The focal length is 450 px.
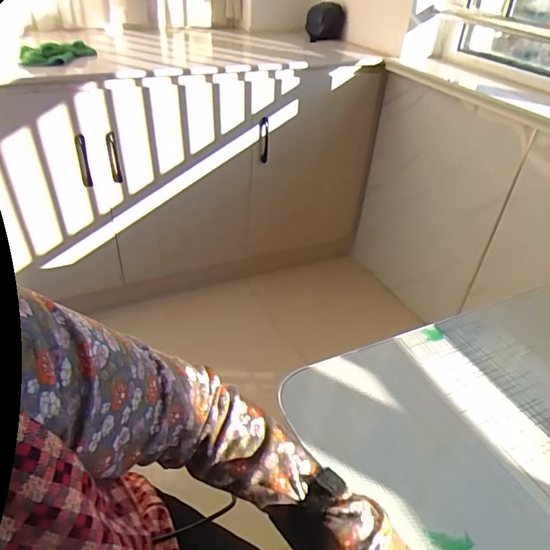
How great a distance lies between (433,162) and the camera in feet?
4.317

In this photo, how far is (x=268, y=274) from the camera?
5.208ft

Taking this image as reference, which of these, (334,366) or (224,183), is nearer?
(334,366)

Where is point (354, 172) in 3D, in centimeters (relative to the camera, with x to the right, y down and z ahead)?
(27.0, -35.1, 152.3)

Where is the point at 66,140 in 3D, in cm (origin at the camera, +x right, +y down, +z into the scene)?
(-48.5, -31.3, 104.0)

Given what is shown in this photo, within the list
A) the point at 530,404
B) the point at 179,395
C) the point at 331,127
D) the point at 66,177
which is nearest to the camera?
the point at 179,395

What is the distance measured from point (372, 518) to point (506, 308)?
53.1 cm

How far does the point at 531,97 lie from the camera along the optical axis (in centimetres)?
111.8

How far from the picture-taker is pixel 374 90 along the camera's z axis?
135.3 cm

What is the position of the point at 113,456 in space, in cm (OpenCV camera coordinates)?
(-10.9, 12.3, 30.1)

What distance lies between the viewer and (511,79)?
1.155 meters

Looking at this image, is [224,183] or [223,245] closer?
[224,183]

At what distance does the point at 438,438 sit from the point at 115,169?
37.69 inches

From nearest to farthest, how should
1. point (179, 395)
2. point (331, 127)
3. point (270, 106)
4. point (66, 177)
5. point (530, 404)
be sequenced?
point (179, 395) → point (530, 404) → point (66, 177) → point (270, 106) → point (331, 127)

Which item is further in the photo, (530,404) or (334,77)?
(334,77)

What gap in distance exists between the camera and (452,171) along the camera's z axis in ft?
3.995

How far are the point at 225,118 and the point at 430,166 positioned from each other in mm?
611

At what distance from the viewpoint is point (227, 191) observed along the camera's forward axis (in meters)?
1.348

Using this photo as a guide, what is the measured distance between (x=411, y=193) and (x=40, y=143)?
103.0cm

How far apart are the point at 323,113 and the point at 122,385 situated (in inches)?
47.56

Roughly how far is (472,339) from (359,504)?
15.99 inches

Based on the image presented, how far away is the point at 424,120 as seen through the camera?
1.289m

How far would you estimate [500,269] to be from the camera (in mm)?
1143
